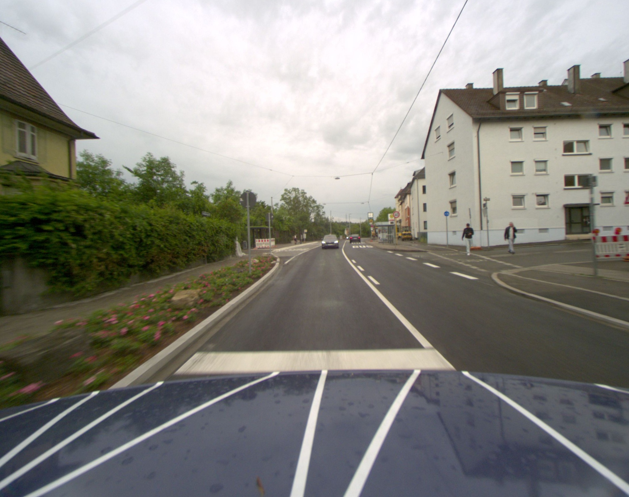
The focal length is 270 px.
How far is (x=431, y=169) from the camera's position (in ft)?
93.8

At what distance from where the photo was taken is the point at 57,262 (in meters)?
6.53

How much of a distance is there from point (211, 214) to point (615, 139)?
3070 cm

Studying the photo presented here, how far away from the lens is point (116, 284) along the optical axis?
8341mm

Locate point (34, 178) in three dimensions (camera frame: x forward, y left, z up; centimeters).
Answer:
(1183, 1170, 296)

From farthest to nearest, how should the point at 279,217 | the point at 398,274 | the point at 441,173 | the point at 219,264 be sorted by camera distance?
the point at 279,217 → the point at 441,173 → the point at 219,264 → the point at 398,274

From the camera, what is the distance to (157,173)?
18.8 meters

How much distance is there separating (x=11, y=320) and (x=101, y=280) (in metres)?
2.01

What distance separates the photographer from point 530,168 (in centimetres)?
2017

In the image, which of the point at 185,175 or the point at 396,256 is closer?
the point at 396,256

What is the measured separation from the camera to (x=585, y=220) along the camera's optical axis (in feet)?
66.9

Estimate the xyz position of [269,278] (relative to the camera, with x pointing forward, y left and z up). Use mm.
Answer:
(9936, 1578, -1050)

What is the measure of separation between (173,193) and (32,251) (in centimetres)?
1205

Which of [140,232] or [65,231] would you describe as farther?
[140,232]

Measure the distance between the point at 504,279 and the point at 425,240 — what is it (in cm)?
2633

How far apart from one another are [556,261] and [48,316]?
17.5 metres

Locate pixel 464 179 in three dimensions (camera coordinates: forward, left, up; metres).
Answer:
(21.89, -12.48, 5.72)

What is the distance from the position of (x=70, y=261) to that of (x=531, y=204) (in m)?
26.6

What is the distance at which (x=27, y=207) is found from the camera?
245 inches

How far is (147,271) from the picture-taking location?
10.0m

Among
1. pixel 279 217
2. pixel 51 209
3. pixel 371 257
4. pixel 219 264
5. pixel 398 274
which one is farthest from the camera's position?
pixel 279 217

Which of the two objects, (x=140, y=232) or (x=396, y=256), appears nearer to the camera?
(x=140, y=232)

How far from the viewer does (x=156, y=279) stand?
34.6 feet
